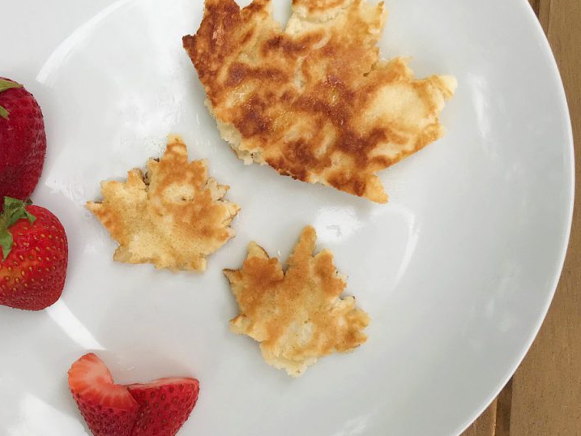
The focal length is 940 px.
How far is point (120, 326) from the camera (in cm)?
33.2
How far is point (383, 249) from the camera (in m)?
0.327
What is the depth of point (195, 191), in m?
0.325
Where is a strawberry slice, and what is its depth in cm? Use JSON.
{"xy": [103, 402], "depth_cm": 31.5}
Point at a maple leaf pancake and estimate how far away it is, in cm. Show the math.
Location: (314, 87)
Edge pixels: (200, 29), (431, 142)
Apparent size = √((431 − 200)² + (142 − 29)²) = 257 px
Real size ≈ 8.7 cm
Depth = focal length × real size / apparent size = 940 × 8.7 / 257 = 31.8 cm
